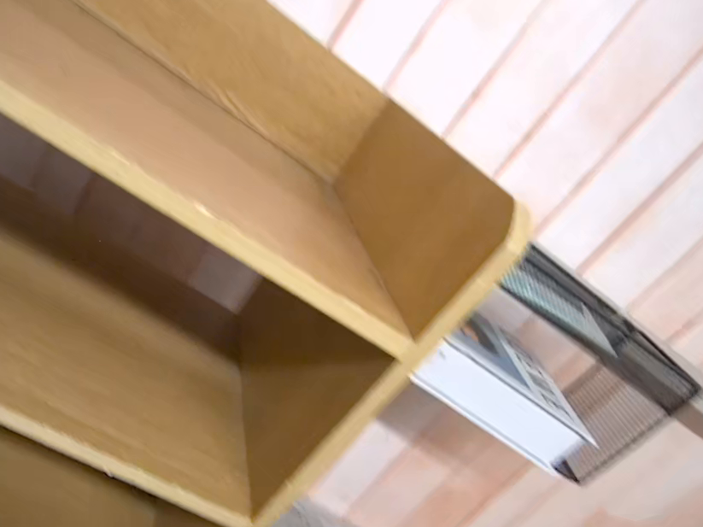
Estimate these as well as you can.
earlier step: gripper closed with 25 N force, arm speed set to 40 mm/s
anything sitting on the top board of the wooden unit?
no, looks empty
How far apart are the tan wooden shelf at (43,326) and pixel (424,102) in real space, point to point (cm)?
About 42.0 centimeters apart.
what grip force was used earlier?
25 N
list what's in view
wooden shelf unit, white box or book, dark mesh holder, pinkish tiled or planked surface
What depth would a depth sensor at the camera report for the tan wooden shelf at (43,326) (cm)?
The camera is 34.8 centimeters from the tan wooden shelf at (43,326).
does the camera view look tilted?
yes, it's tilted
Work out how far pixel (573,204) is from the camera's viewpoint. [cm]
Approximately 67.5 centimeters.
